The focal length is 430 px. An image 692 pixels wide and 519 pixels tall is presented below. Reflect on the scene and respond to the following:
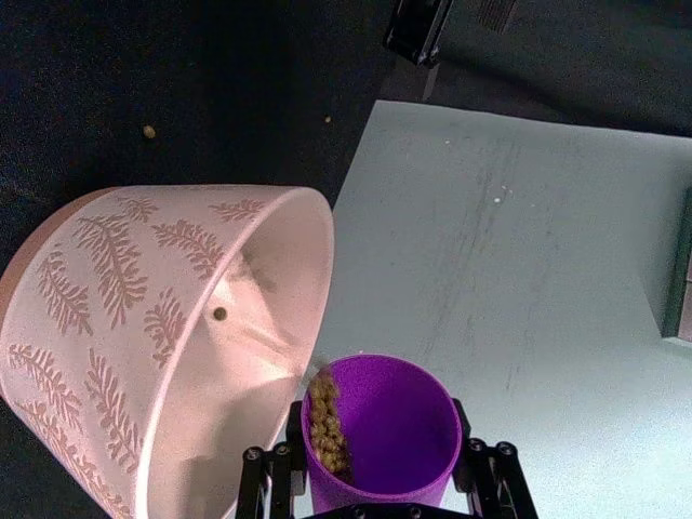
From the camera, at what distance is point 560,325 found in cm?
68.1

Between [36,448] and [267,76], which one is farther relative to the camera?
[267,76]

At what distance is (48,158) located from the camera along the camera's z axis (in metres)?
0.136

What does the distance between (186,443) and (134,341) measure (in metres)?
0.104

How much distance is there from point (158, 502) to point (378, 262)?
0.615 m

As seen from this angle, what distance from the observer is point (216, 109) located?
214 mm

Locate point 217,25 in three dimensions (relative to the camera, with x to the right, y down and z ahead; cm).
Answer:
(-5.9, -10.8, 19.4)

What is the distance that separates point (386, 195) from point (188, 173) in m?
0.597

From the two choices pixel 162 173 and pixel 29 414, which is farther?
pixel 162 173

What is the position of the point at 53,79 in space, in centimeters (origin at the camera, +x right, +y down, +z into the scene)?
(-9.0, -5.6, 13.0)

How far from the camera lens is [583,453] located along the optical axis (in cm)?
63.0

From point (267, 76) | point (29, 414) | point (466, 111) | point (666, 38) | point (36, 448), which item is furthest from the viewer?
point (466, 111)

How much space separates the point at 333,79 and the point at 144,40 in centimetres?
21.6

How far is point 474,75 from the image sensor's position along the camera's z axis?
705mm

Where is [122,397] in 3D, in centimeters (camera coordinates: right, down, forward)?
(-5.4, 3.3, 10.2)

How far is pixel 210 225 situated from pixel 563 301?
0.699m

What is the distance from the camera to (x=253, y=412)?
0.209 metres

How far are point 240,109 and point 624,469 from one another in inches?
28.42

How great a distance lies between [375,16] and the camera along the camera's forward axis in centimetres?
40.6

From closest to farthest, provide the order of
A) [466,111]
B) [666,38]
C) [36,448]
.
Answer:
[36,448], [666,38], [466,111]

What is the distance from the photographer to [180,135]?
19.3 cm

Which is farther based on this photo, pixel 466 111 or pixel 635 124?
pixel 466 111

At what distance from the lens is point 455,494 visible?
63.4cm
